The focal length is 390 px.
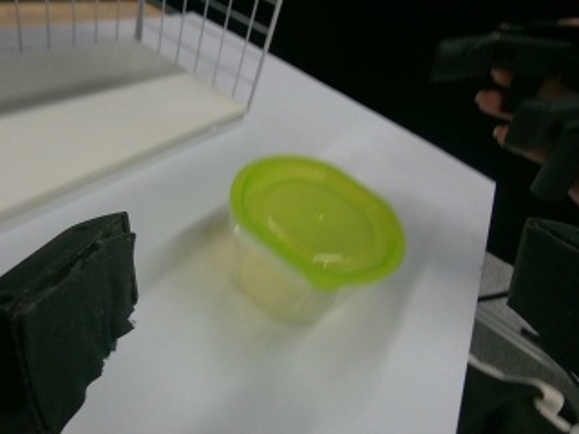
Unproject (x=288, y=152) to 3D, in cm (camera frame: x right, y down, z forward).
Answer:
(-0.1, -6.3, 38.5)

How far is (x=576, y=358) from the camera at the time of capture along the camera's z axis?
73 mm

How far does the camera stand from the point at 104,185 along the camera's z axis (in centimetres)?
26.8

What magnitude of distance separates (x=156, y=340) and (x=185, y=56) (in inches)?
14.15

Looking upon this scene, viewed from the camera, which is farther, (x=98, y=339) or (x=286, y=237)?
(x=286, y=237)

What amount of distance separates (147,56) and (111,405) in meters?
0.35

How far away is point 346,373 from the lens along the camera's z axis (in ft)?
0.74

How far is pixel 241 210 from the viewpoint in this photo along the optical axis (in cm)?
20.0

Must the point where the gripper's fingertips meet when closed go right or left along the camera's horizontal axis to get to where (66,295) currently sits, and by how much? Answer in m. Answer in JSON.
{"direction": "left", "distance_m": 0.046}

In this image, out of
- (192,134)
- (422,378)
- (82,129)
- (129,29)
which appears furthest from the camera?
(129,29)

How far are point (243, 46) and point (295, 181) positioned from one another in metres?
0.38

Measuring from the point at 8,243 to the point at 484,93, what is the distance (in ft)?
1.03

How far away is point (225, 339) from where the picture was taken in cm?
21.4

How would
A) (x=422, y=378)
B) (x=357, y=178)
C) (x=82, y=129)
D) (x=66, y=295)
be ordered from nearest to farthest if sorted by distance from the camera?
1. (x=66, y=295)
2. (x=422, y=378)
3. (x=82, y=129)
4. (x=357, y=178)

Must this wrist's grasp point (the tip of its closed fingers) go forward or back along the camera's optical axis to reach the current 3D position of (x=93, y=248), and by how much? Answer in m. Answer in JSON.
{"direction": "back", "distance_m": 0.040}

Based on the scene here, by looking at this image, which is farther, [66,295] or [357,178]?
[357,178]

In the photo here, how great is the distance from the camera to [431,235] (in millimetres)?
362

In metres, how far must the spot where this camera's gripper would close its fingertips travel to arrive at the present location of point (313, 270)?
0.07

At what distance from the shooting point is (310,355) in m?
0.23

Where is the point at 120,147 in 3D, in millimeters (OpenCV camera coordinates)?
(-123, -51, 284)

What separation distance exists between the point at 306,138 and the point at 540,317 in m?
0.36

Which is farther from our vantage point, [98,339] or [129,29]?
[129,29]

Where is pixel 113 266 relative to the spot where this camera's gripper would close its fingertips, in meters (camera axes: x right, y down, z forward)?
(-0.044, 0.003, -0.035)

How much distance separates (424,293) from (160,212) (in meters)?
0.20

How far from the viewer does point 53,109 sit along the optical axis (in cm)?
28.7

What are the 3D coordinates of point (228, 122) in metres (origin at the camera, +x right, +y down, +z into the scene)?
(-0.058, -0.092, 0.379)

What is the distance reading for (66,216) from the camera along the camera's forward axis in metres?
0.24
